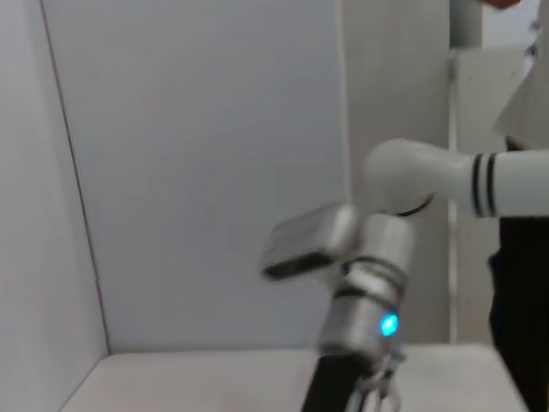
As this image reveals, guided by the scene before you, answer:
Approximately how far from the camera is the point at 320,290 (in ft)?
2.640

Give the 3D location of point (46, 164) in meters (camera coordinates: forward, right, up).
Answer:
(0.706, -0.292, 0.053)

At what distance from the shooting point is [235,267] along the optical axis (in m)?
0.803

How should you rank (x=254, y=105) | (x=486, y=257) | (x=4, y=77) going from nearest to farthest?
1. (x=4, y=77)
2. (x=254, y=105)
3. (x=486, y=257)

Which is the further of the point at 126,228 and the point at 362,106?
the point at 362,106

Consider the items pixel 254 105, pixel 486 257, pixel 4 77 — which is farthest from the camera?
pixel 486 257

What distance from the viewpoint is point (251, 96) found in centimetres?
73.5

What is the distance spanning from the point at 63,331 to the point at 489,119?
1455 millimetres

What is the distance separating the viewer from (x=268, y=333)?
2.709ft

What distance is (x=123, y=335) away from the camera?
840 millimetres

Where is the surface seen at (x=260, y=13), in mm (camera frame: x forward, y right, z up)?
(705, -18, 245)

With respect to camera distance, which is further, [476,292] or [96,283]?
[476,292]

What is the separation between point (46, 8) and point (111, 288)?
0.397m

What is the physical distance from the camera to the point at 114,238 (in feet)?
2.630

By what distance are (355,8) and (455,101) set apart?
0.430m

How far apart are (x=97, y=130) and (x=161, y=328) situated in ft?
1.014

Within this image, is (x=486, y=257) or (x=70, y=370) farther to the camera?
(x=486, y=257)

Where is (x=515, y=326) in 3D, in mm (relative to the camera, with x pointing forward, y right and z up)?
(1139, 493, -248)

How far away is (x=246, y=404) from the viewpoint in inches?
28.57

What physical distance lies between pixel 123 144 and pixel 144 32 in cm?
15.3

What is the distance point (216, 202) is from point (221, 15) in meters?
0.249

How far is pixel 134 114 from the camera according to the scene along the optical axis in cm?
75.3

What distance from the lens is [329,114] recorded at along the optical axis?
0.737 m
